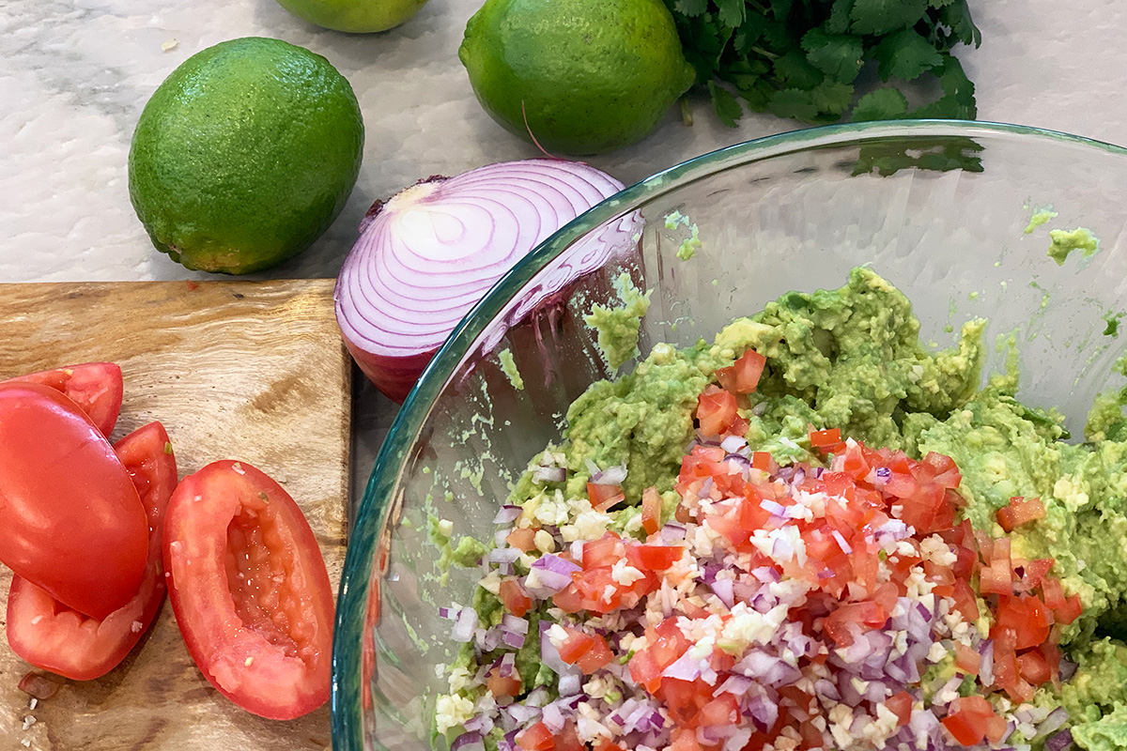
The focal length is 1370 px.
Work out how long the halved red onion at pixel (449, 255) is. Report lengths in metres. A rough figure will do. Return JSON. Answer: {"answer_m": 0.08}
Using depth, how far is the whole green lime at pixel (246, 154) from the red tomato at pixel (250, 589)? Report lengths in metres. A rough figure will do. Return JSON. Answer: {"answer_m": 0.11}
how long is the thing, the red tomato at pixel (250, 589)
Report lengths in metres. A rough figure will do. Return JSON. Answer: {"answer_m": 0.07}
Please check if the red tomato at pixel (250, 589)'s width goes beyond 0.048 m. Return JSON. Answer: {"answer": false}
